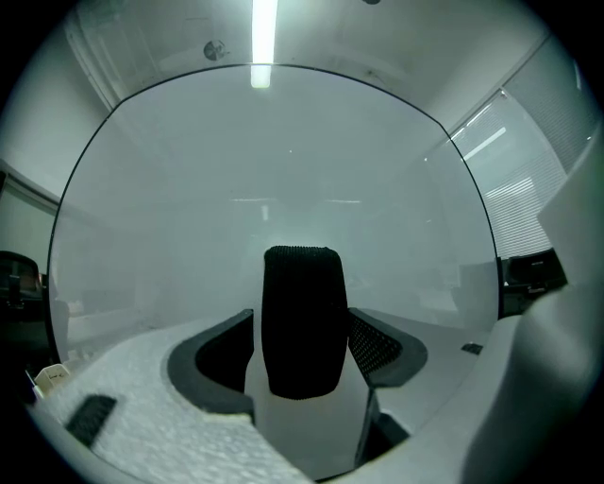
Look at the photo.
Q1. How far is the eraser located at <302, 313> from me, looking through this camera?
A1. 90mm.

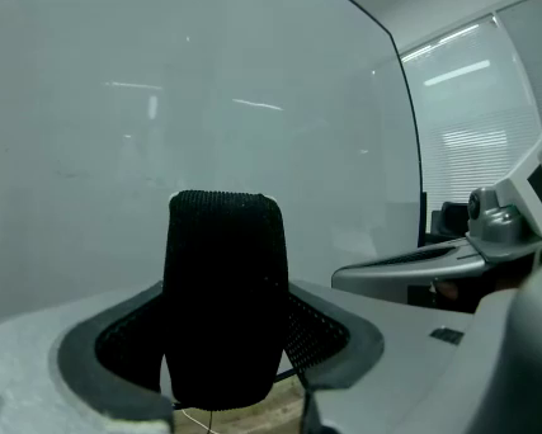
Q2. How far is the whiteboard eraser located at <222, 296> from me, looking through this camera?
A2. 90mm.

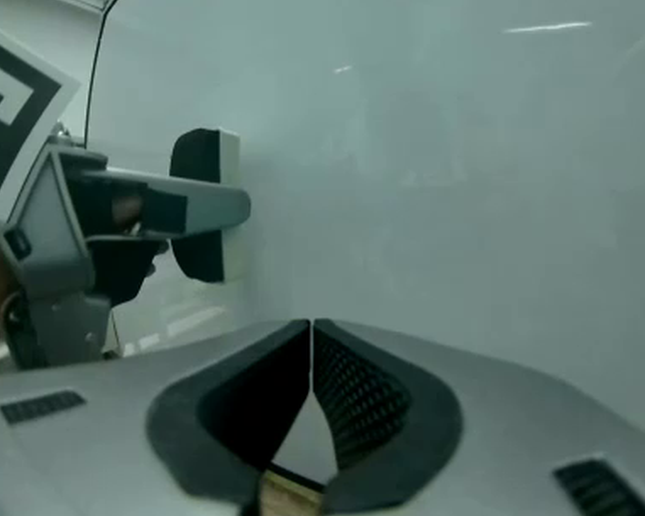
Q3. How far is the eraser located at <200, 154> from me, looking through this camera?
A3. 155mm.

